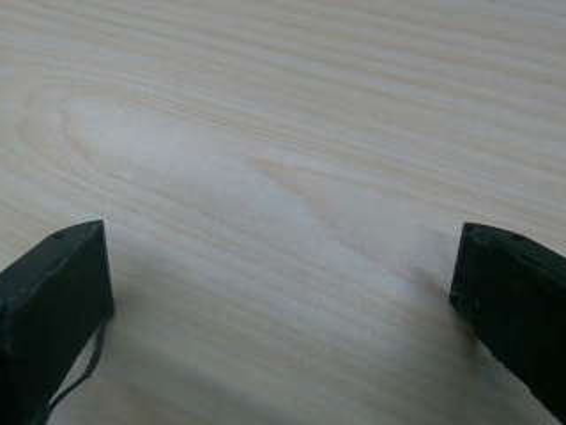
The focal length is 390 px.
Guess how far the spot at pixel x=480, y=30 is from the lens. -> 15.7cm.
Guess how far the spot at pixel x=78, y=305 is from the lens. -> 6.7cm.
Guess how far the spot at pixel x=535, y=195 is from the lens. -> 12.2cm.
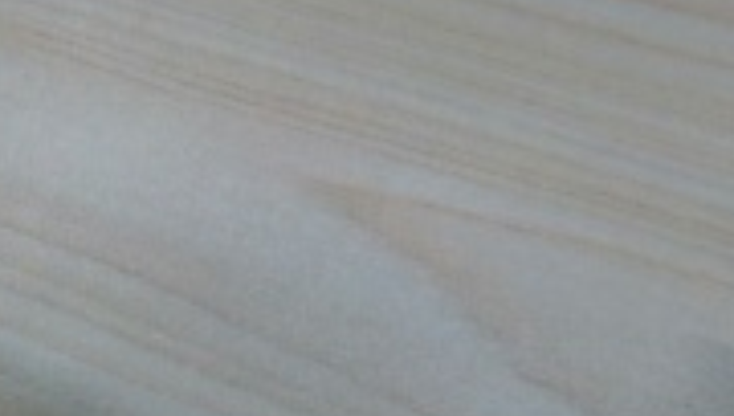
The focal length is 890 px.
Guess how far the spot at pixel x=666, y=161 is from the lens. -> 12.8cm.
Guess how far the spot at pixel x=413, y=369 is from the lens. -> 10.7cm.
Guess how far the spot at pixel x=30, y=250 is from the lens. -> 11.3cm.
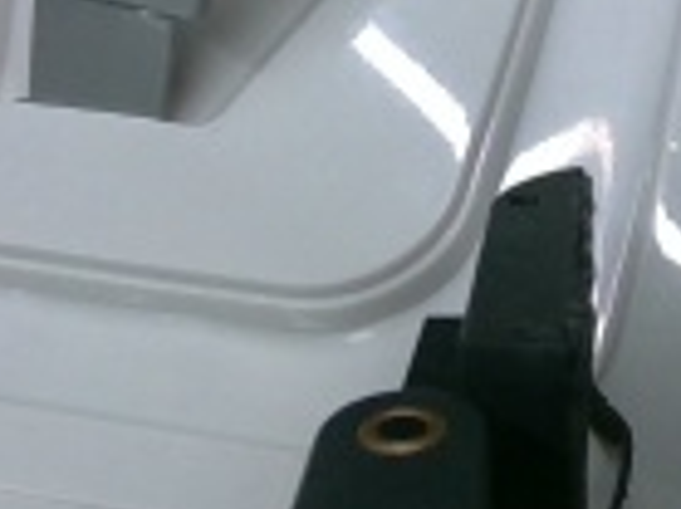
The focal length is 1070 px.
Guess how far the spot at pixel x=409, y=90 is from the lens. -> 11.7cm.
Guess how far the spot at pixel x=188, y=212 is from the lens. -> 10.8cm.
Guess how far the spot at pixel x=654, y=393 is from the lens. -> 8.9cm.
